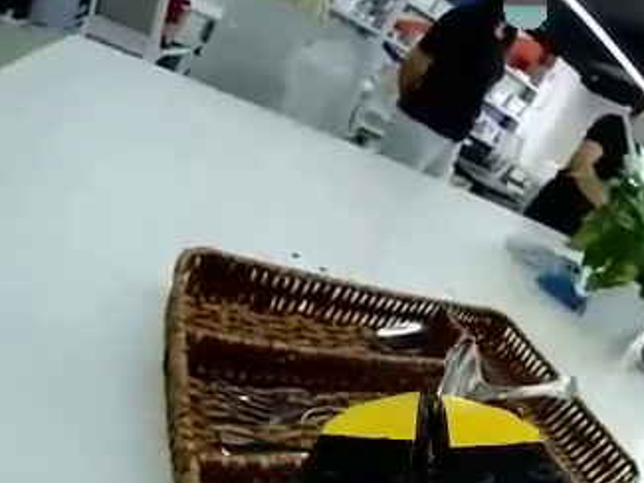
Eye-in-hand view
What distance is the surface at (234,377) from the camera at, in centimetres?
27.5 cm
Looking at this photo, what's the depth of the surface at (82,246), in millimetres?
313 mm
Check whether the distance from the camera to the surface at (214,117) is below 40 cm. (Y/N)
N
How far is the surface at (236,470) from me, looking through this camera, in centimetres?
18.5 cm
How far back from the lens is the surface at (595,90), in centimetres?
466.8 cm
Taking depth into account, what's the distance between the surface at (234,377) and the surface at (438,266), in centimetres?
43.5 cm
